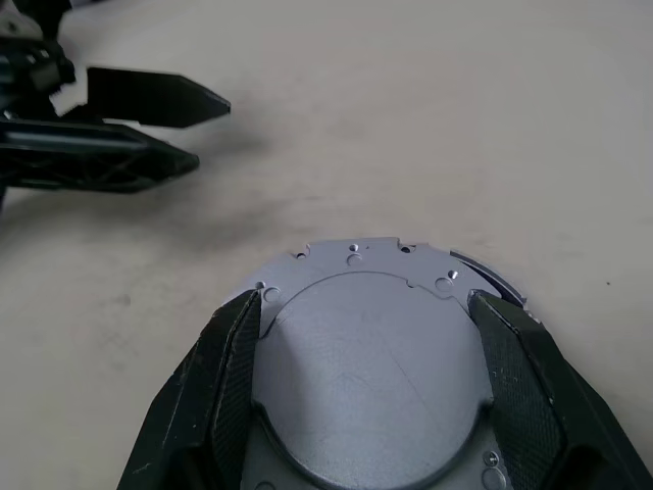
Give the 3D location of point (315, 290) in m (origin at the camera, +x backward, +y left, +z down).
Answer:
(-0.108, 0.002, 0.013)

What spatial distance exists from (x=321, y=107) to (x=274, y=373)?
0.168 m

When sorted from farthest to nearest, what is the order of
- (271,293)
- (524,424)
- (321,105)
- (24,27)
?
(321,105) → (24,27) → (271,293) → (524,424)

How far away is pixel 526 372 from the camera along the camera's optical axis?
0.072 m

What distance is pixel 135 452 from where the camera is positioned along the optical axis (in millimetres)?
60

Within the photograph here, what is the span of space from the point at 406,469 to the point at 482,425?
0.061ft

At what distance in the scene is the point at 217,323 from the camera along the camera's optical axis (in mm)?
87

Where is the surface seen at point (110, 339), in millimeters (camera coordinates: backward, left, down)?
(-144, 77, 35)

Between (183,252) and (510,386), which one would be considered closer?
(510,386)

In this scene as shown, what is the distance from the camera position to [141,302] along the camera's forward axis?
0.153 metres

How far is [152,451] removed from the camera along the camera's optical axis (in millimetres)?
60

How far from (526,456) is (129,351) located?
0.409 feet

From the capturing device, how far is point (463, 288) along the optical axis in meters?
0.105

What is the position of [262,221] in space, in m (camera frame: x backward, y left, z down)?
(-0.175, 0.026, -0.009)

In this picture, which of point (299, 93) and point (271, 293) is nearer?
point (271, 293)

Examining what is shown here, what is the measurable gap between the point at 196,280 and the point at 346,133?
104 mm

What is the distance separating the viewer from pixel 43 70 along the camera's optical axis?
0.509 ft

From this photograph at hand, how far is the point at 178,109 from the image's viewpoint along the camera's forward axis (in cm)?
18.8

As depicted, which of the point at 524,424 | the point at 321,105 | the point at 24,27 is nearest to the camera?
the point at 524,424

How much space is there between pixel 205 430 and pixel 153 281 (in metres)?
0.111

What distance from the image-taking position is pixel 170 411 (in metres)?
0.065

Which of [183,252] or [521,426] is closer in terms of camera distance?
[521,426]
